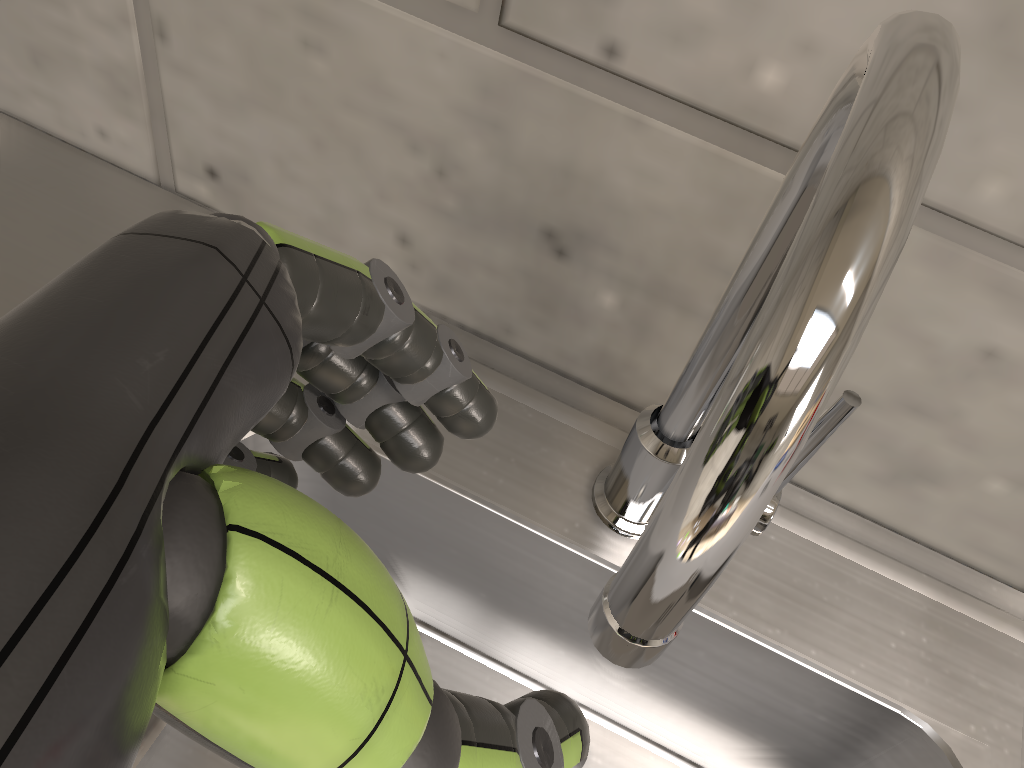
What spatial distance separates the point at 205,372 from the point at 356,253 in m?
0.520

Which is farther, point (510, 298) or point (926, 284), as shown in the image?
point (510, 298)

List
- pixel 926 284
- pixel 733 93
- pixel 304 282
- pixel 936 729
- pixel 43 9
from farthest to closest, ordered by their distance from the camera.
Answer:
pixel 43 9, pixel 936 729, pixel 926 284, pixel 733 93, pixel 304 282

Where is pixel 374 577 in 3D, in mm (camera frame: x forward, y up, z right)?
(108, -24, -17)

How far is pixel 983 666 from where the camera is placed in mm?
525

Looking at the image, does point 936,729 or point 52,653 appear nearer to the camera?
point 52,653

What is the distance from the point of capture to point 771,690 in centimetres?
53.5

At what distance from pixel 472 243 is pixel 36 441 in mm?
489

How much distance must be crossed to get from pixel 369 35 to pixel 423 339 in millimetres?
353

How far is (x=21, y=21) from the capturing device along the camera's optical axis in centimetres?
59.2

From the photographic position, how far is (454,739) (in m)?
0.124

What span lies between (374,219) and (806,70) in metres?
0.291

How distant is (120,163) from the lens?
0.651 meters

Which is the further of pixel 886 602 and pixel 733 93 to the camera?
pixel 886 602

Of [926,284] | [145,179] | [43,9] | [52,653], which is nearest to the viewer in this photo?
[52,653]

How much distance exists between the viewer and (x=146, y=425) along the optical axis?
0.094m

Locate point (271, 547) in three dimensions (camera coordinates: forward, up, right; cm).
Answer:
(9.6, -1.8, -2.6)

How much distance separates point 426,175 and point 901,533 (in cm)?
38.3

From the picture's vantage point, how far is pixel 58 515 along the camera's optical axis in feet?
0.257

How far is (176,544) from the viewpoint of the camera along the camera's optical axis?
9.1 centimetres

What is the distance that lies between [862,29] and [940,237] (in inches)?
4.41

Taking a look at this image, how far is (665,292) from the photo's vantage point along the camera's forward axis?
523mm

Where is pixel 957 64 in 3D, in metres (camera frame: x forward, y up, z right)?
(0.219, 0.079, 0.110)
